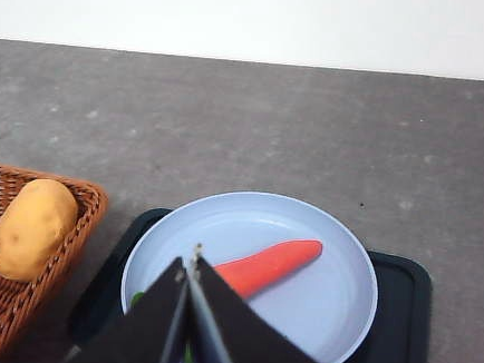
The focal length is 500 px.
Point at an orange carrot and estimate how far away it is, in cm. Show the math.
Pixel: (269, 267)
Endpoints: (265, 249), (277, 281)
Apparent size = sqrt((277 - 265)^2 + (281 - 249)^2) = 34 px
Physical size ≈ 2.8 cm
Depth = focal length * physical size / apparent size = 500 * 2.8 / 34 = 41.2 cm
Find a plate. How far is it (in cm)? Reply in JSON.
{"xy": [326, 307], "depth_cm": 39.7}
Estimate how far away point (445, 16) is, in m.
0.640
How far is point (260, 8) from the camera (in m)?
0.730
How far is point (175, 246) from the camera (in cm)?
45.5
